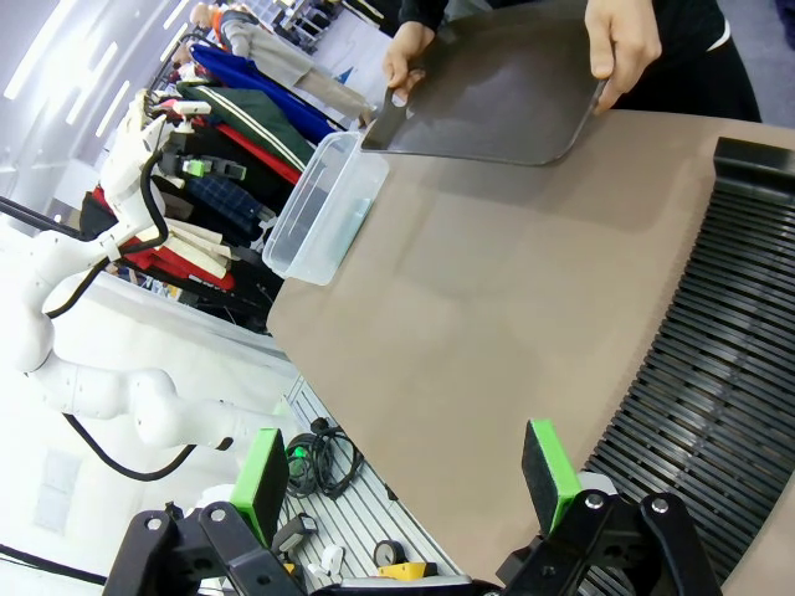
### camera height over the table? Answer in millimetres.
The camera is at 424 mm.

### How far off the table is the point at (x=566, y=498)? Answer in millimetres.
It's 321 mm up.

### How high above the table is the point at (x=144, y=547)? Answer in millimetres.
It's 399 mm up.

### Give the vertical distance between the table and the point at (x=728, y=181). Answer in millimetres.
It's 26 mm up.

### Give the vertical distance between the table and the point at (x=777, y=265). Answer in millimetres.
Its height is 23 mm.

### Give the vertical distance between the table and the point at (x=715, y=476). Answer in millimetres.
Its height is 21 mm.

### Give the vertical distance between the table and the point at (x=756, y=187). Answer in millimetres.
Its height is 25 mm.

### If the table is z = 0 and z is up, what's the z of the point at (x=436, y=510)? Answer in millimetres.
It's 0 mm up.

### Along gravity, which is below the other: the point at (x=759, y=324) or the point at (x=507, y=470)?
The point at (x=507, y=470) is lower.

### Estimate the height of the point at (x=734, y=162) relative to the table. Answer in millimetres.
Its height is 49 mm.

